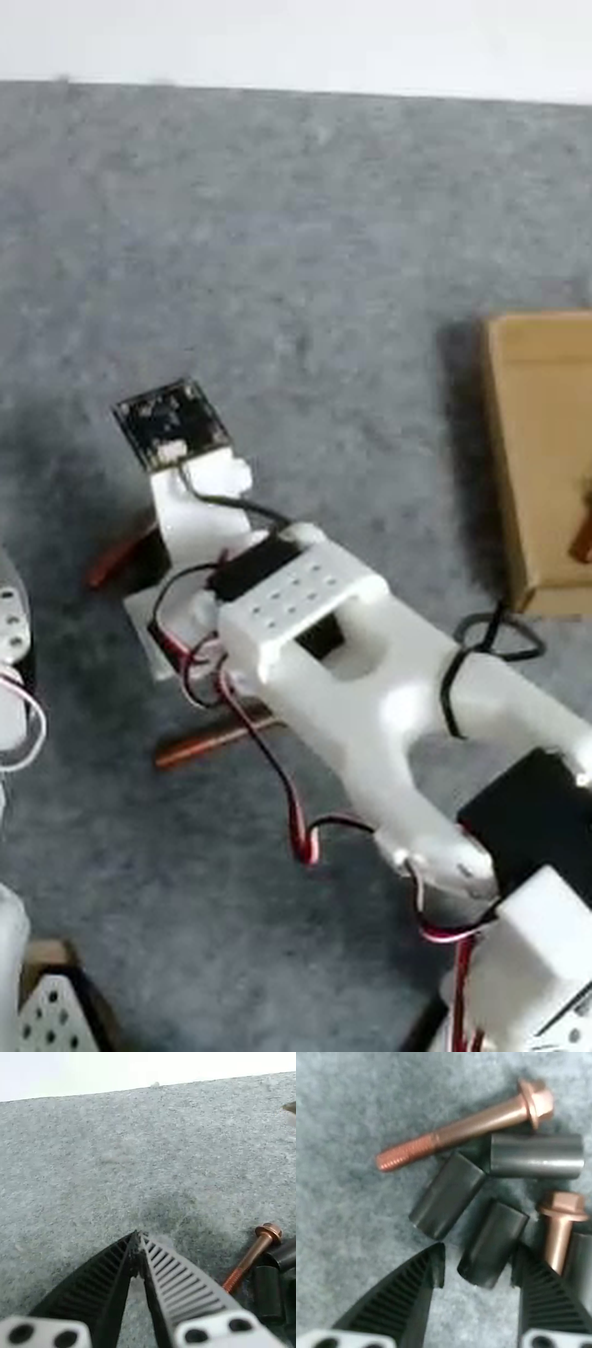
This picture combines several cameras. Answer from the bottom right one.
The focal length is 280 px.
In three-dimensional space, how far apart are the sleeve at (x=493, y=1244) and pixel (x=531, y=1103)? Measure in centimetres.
Straight line: 5.3 centimetres.
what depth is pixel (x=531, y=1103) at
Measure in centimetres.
I'd say 9.6 centimetres.
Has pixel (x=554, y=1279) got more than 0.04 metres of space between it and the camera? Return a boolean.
True
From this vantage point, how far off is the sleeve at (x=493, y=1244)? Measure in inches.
Around 4.1 inches.
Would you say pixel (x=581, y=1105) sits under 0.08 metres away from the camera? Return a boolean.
False
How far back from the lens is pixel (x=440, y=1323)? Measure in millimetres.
Close to 124 millimetres.
